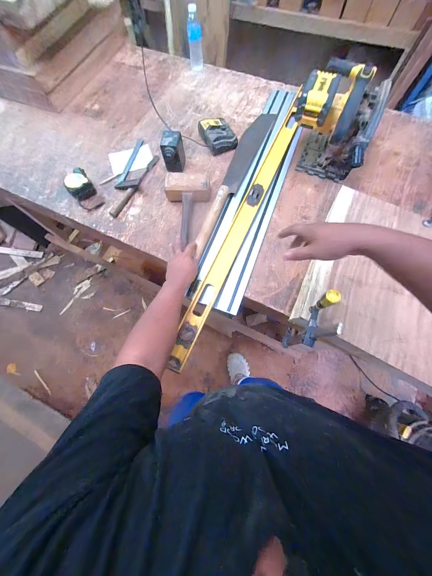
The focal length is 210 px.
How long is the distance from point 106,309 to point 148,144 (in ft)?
3.701

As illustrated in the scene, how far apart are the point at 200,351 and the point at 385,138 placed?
4.532ft

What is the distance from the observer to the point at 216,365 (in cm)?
136.7

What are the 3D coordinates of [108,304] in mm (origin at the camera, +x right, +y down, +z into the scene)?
(-782, 123, 1538)

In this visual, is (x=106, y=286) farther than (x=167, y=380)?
Yes

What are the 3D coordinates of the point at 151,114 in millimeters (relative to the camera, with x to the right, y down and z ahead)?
(-276, -738, 895)

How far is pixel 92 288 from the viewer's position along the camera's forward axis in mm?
1554

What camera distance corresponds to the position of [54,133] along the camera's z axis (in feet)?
2.856

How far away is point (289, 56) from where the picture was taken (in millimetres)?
1678

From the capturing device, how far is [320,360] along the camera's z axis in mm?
1356

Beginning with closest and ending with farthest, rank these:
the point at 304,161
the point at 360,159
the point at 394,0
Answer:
the point at 360,159
the point at 304,161
the point at 394,0

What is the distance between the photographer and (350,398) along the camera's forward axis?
1.307 m

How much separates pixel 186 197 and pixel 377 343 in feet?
2.201

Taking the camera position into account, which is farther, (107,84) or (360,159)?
(107,84)

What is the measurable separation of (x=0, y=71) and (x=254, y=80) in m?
1.058

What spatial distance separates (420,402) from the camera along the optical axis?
4.355 feet

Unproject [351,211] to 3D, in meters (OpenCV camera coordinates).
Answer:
(0.402, -0.226, 0.625)

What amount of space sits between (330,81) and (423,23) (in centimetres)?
131.8

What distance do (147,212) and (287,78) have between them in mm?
2028

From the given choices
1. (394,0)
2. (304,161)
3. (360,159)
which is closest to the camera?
(360,159)

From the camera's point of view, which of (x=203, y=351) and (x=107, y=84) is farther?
(x=203, y=351)

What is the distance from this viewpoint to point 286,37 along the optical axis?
5.259ft

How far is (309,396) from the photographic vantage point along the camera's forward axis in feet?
4.208
